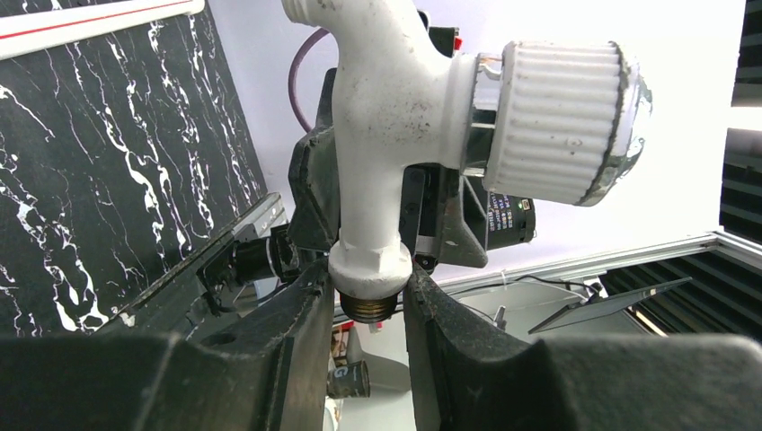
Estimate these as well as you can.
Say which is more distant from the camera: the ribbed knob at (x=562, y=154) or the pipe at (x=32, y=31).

pipe

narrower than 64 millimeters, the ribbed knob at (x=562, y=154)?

Yes

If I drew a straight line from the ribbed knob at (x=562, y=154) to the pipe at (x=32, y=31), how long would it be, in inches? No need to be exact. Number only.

16

